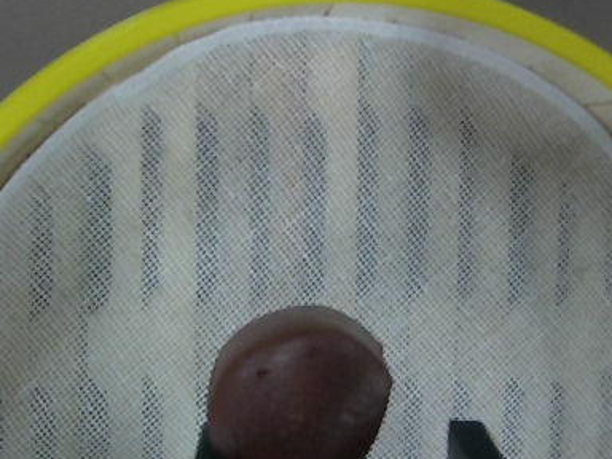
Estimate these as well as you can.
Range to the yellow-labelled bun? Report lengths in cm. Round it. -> I'd need a view that shows the yellow-labelled bun, and this one doesn't.
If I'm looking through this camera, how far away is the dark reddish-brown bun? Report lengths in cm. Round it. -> The depth of the dark reddish-brown bun is 14cm.
